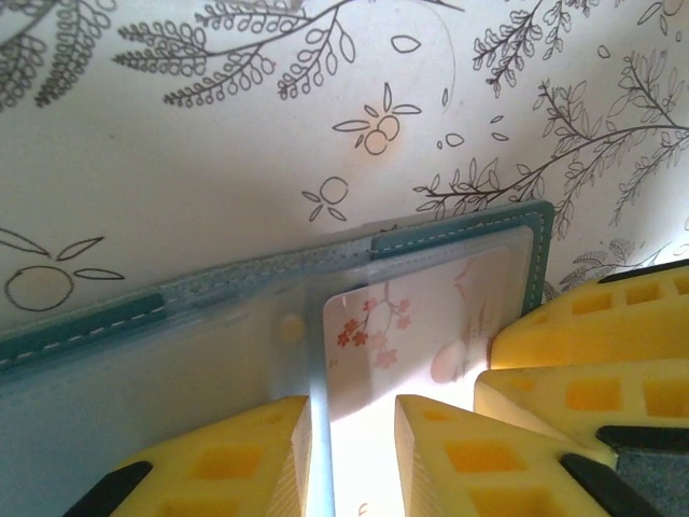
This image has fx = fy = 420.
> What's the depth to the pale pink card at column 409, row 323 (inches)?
4.0 in
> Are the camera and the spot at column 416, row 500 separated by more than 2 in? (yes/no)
Yes
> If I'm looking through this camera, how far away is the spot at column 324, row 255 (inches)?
3.4 in
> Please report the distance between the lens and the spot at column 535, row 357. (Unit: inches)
4.5 in
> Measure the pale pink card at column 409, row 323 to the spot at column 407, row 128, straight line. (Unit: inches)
1.8 in
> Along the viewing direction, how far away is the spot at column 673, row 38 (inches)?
4.6 in
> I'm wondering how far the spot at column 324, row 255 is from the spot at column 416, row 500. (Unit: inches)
1.9 in
